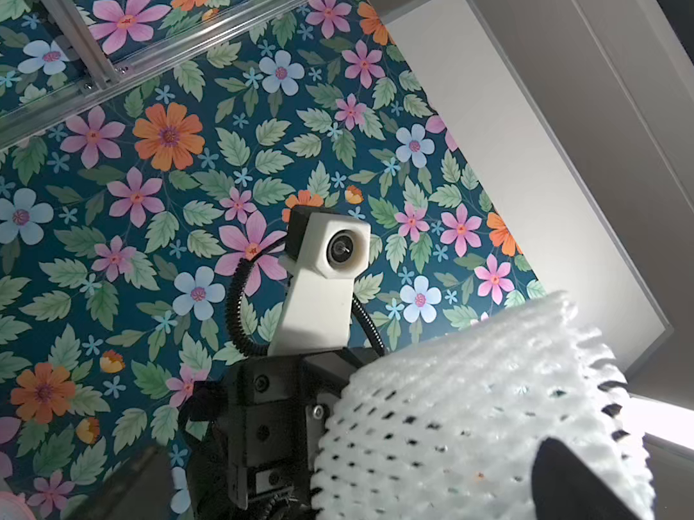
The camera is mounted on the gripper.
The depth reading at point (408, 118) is 86.2 cm.
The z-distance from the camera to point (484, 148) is 93.4 cm.
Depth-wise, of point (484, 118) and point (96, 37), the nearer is point (96, 37).
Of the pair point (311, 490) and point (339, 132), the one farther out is point (339, 132).
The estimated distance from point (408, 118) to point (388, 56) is 12.8 cm.
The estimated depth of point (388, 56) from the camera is 85.4 cm.
